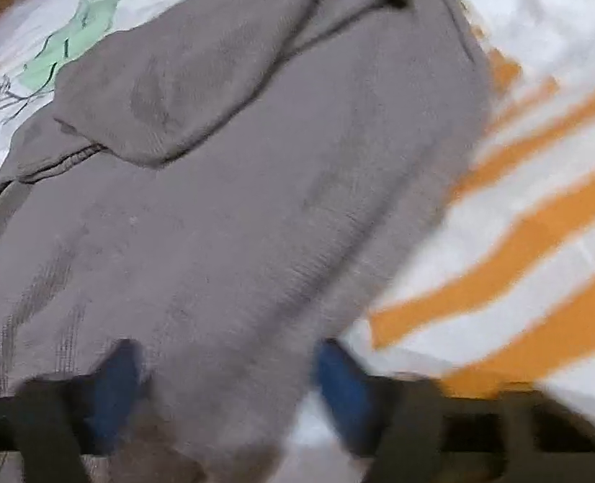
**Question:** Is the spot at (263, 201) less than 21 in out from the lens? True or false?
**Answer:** true

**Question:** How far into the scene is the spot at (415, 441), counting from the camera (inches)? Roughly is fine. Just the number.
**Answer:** 3

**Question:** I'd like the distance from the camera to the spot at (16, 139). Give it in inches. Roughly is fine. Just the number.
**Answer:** 20

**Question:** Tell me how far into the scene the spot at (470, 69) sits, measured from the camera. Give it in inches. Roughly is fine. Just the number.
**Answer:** 10

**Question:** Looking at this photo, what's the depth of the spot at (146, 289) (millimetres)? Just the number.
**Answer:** 257

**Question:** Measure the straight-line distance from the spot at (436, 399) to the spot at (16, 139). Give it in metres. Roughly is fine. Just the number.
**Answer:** 0.54

